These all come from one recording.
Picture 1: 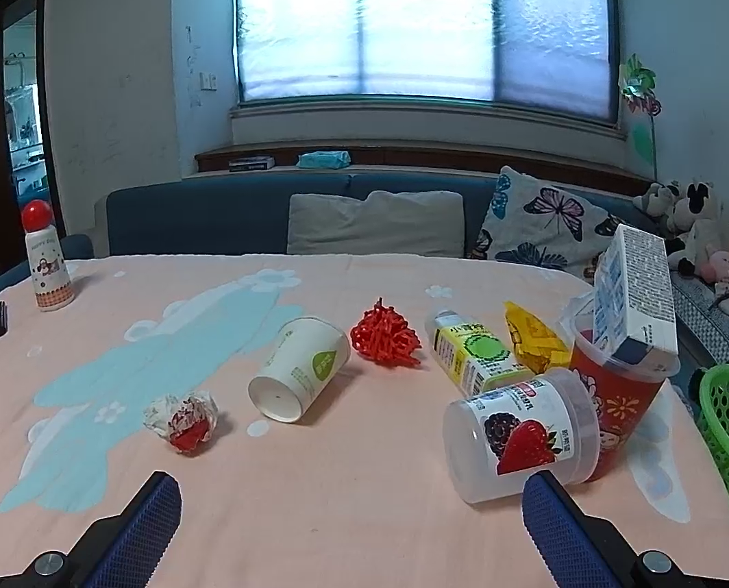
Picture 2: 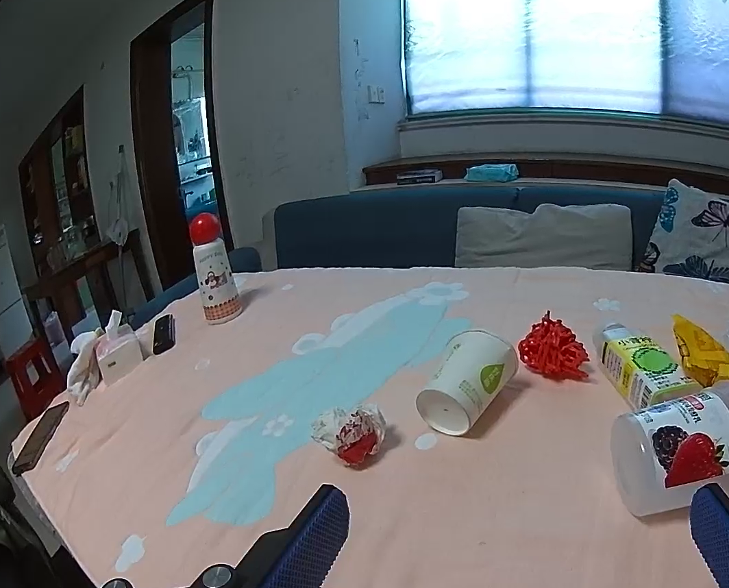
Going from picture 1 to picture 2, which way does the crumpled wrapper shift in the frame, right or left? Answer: right
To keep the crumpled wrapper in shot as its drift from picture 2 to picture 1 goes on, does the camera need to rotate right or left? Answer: left
